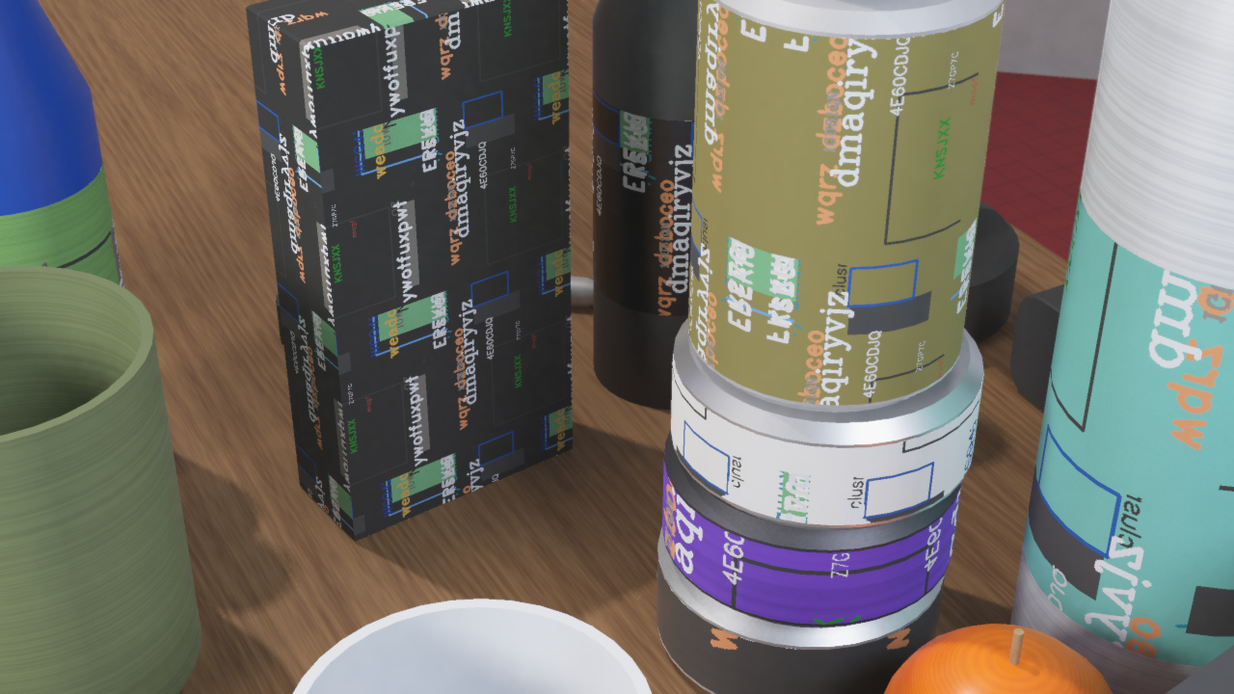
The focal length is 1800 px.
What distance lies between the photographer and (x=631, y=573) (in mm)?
574

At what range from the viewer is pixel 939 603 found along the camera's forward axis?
52.7 cm

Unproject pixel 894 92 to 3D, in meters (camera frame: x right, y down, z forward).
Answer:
(0.064, -0.059, 0.413)

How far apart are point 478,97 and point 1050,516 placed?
0.672ft

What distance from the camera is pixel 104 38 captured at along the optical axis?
93.5 centimetres

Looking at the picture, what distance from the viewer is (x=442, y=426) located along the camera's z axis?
1.923 feet

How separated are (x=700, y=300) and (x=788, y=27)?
0.088 m

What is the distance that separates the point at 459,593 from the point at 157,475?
0.113 metres

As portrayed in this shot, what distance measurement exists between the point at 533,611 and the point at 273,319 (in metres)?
0.308

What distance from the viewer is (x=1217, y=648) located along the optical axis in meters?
0.476

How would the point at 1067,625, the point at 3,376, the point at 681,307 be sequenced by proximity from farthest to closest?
the point at 681,307 → the point at 3,376 → the point at 1067,625

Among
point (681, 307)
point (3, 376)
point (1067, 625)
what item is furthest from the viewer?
point (681, 307)

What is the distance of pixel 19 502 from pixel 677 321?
250 millimetres

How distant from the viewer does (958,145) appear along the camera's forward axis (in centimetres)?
43.0

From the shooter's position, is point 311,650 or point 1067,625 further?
point 311,650

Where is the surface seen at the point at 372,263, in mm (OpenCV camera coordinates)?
(-73, -25, 539)

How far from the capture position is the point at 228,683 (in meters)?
0.530

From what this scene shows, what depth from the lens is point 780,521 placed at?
47.7 cm

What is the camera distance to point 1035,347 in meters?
0.643

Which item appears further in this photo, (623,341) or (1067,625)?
(623,341)

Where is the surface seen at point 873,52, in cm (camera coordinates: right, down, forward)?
(5.8, -6.7, 40.7)

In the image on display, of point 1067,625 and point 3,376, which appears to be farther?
point 3,376

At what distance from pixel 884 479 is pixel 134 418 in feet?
0.649
